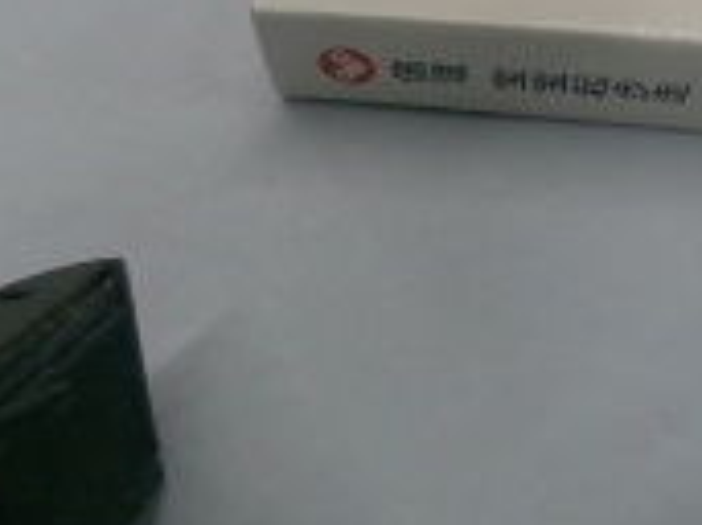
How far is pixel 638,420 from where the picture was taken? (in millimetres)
Pixel 638,420 sits about 93 mm away.
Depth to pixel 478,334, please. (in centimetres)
It's 10.0 cm away.
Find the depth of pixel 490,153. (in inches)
Roughly 4.4 in.
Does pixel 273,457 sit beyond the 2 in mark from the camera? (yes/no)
Yes
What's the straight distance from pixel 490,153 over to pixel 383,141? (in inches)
0.5 in or so.
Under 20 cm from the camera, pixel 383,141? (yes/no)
Yes
